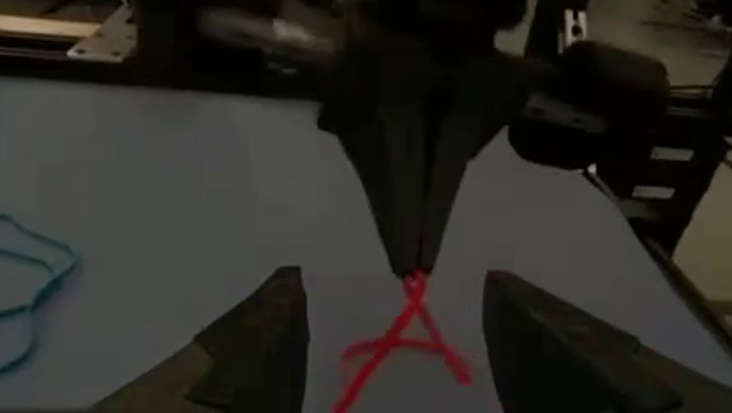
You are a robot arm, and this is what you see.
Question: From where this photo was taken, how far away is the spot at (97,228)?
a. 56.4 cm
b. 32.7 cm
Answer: b.

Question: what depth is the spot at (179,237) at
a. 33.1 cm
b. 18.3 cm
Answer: a.

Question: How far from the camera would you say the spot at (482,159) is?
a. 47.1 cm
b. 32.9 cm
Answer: a.

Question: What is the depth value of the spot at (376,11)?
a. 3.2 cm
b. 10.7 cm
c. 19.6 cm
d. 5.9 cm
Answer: c.

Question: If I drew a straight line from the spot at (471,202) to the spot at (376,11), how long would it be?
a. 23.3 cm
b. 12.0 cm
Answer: a.

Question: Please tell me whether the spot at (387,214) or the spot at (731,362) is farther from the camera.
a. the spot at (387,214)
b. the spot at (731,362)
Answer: b.

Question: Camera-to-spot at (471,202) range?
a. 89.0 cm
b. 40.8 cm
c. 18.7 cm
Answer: b.

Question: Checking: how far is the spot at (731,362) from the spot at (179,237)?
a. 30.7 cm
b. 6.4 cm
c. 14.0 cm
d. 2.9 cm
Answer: a.

